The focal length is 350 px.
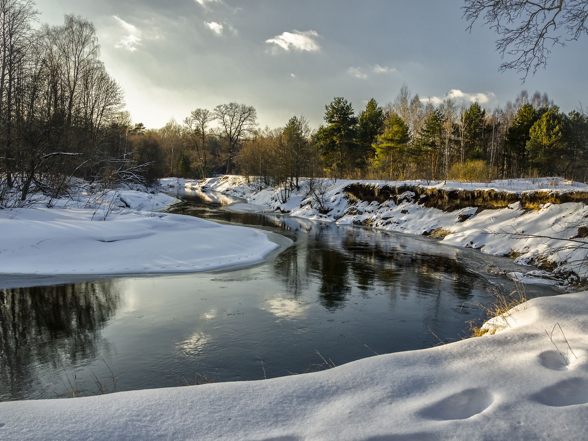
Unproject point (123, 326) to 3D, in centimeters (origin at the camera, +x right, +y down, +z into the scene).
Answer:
(-286, 177, 577)

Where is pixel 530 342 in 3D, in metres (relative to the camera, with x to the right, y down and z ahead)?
(2.08, 1.08, 3.16)

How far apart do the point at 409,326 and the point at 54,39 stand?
2724cm

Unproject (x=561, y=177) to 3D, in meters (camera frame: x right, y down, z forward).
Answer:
(15.06, -2.45, 20.29)

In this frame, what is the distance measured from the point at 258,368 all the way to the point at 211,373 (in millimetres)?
608

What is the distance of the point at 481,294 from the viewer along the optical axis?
26.8ft

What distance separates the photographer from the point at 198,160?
64.2m

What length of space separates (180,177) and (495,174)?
182 feet

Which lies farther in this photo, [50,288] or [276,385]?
[50,288]

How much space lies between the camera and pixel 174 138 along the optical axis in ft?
231

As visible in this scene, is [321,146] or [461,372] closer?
[461,372]

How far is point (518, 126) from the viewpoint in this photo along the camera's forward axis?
3326cm

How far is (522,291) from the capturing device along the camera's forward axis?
7.93m

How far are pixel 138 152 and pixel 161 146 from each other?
3802cm

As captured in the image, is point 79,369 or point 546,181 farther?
point 546,181

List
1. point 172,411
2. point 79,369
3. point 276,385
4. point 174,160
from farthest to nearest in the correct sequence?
point 174,160 → point 79,369 → point 276,385 → point 172,411

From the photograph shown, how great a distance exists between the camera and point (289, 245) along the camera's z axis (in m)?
13.8

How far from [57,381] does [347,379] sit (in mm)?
3541

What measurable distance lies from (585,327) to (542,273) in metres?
7.32

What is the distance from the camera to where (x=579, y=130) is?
2530cm

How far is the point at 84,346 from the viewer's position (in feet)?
16.4

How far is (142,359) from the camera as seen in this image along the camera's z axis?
184 inches

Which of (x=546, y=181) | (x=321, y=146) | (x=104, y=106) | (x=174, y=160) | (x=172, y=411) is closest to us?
(x=172, y=411)
